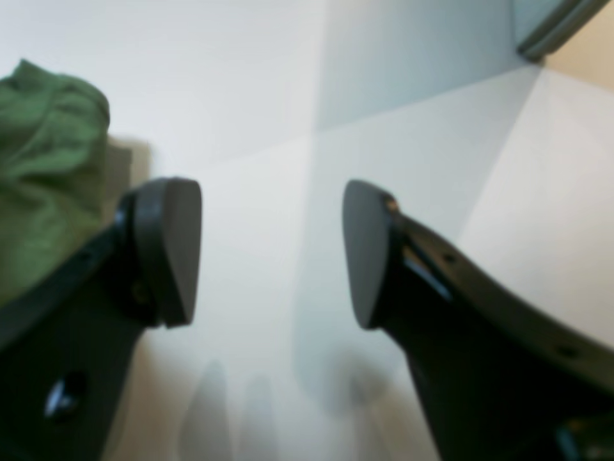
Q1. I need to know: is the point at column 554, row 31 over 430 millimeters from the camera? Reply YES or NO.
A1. NO

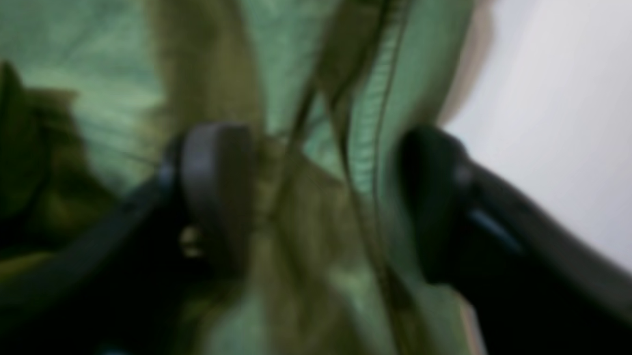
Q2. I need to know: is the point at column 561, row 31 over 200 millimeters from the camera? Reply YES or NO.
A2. NO

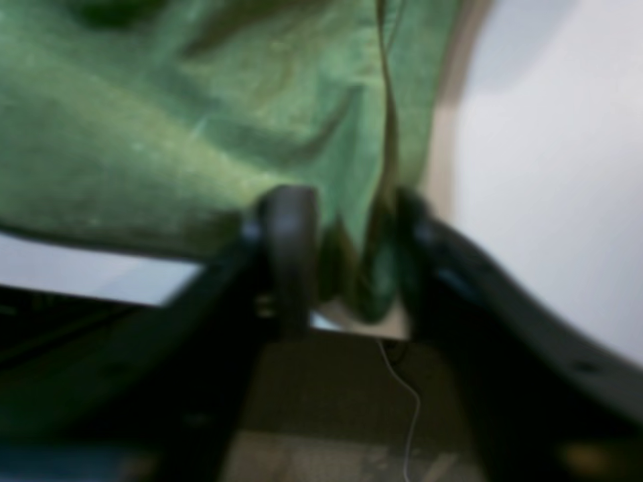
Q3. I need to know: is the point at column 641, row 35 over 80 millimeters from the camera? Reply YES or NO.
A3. YES

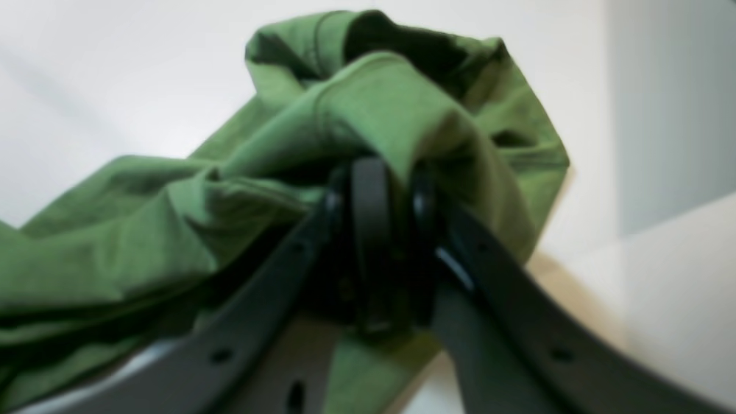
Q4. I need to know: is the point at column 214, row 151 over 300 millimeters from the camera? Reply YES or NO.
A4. NO

